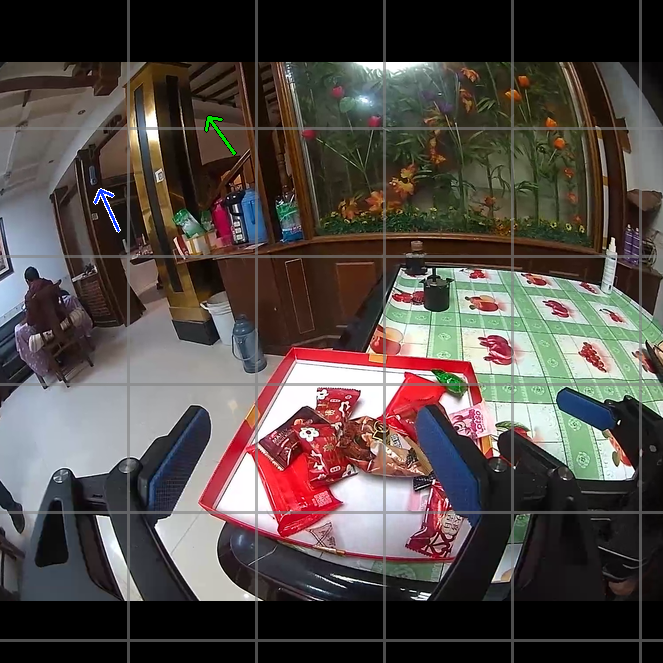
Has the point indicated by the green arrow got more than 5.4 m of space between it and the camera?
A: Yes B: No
B
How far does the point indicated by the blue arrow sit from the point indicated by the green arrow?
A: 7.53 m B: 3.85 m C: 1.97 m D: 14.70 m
C
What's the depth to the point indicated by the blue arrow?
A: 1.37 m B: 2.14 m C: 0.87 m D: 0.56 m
B
